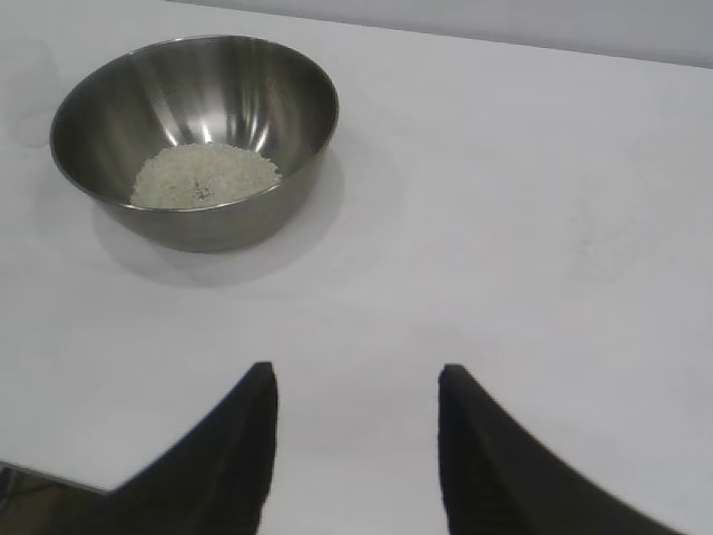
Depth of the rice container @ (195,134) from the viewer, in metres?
About 0.396 metres.

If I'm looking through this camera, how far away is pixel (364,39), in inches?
About 19.5 inches.

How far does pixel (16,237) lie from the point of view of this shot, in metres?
About 0.348 metres.

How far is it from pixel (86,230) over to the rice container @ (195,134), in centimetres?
About 9.7 centimetres.

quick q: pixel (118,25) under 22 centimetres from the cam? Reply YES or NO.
NO.

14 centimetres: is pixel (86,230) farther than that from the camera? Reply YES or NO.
YES.

